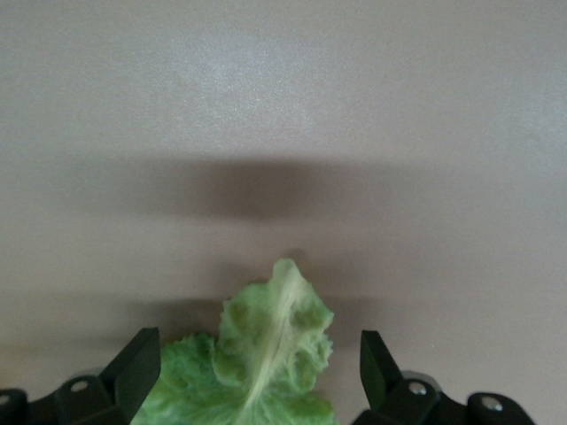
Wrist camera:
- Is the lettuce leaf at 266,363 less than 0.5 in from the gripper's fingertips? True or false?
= False
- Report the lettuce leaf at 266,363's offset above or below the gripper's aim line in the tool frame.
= Down by 0.8 in
